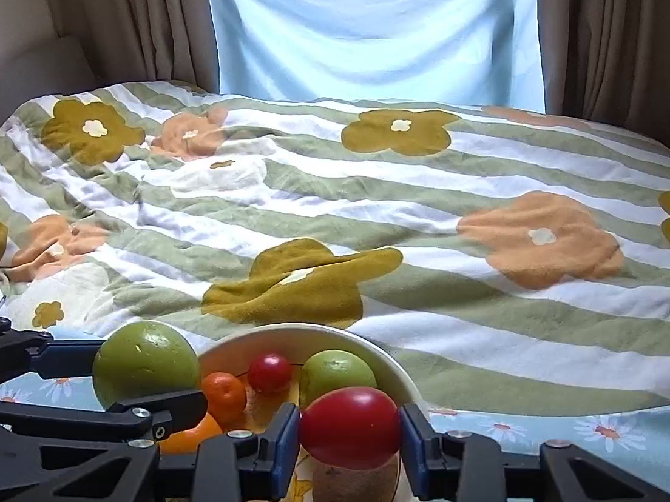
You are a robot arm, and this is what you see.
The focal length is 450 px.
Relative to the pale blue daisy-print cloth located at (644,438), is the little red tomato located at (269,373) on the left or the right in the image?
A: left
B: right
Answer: A
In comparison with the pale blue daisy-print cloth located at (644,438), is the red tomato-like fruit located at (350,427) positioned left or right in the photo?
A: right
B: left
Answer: B
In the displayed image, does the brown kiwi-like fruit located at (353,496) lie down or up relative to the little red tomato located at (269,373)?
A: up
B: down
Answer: B
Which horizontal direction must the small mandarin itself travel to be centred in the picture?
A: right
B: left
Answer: A
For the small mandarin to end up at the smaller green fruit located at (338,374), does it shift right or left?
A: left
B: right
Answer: B
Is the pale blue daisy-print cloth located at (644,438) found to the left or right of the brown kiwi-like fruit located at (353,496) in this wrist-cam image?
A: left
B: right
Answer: B
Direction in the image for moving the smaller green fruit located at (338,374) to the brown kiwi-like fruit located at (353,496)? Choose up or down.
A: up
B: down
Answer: B
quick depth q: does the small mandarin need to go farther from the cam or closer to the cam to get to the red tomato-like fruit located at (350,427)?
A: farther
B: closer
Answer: B
